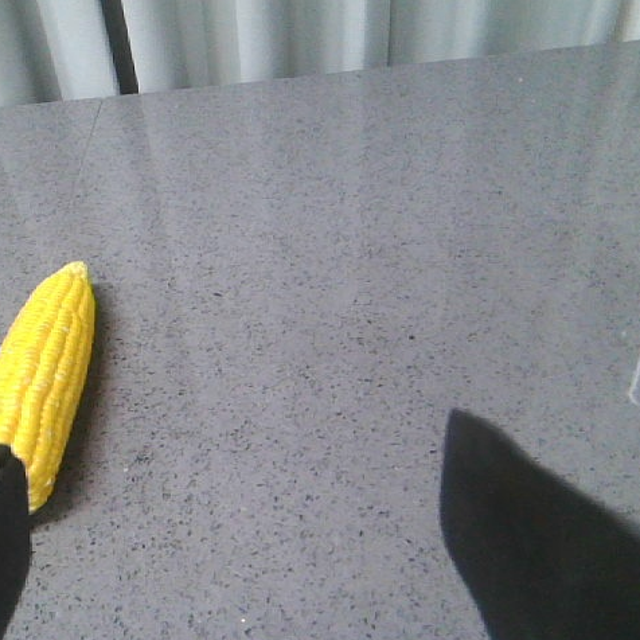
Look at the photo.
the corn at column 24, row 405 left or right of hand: Left.
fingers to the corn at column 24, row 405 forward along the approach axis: 175 mm.
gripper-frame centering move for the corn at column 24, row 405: Left by 98 mm, down by 81 mm.
